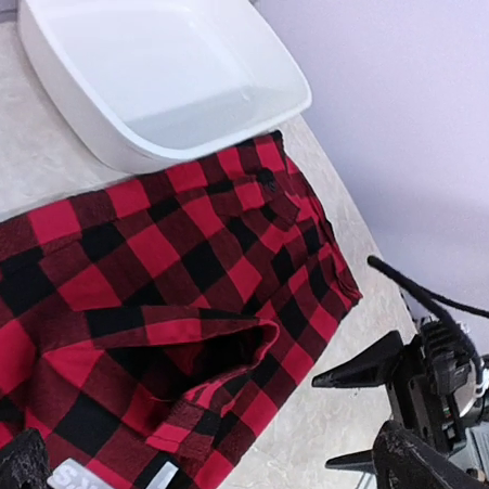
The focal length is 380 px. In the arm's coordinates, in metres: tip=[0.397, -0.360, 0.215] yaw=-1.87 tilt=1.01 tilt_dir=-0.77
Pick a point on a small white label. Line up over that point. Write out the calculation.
Small white label: pixel (75, 481)
Where the gripper would land: (54, 423)
Error right in the image ≈ 0.020 m
Error up in the image ≈ -0.043 m
Image right, in the arm's axes = (cos(yaw), sin(yaw)) = (cos(-1.87), sin(-1.87)) = (-0.295, -0.956)
Image up, in the arm's axes = (-sin(yaw), cos(yaw)) = (0.956, -0.295)
Move = error right × image right + error up × image up = 0.020 × (-0.295, -0.956) + (-0.043) × (0.956, -0.295) = (-0.047, -0.006) m
Goal = tip + move = (0.397, -0.360) + (-0.047, -0.006) = (0.350, -0.366) m
Length of the move = √((-0.047)² + (-0.006)²) = 0.047 m
Lined up already (within 0.02 m)? 0.047 ≥ 0.02, so no
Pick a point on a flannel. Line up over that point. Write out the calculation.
Flannel: pixel (140, 320)
Where the gripper would land: (54, 423)
Error right in the image ≈ 0.042 m
Error up in the image ≈ 0.070 m
Image right, in the arm's axes = (cos(yaw), sin(yaw)) = (cos(-1.87), sin(-1.87)) = (-0.295, -0.956)
Image up, in the arm's axes = (-sin(yaw), cos(yaw)) = (0.956, -0.295)
Move = error right × image right + error up × image up = 0.042 × (-0.295, -0.956) + 0.070 × (0.956, -0.295) = (0.055, -0.061) m
Goal = tip + move = (0.397, -0.360) + (0.055, -0.061) = (0.452, -0.421) m
Length of the move = √(0.055² + (-0.061)²) = 0.082 m
Lined up already (within 0.02 m)? 0.082 ≥ 0.02, so no
